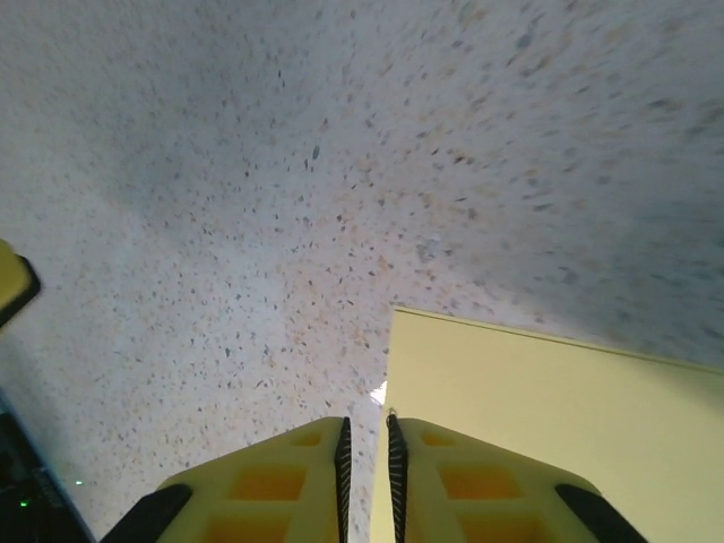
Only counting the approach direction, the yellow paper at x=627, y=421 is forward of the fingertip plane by 0.024 meters.
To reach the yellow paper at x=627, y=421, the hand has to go right.
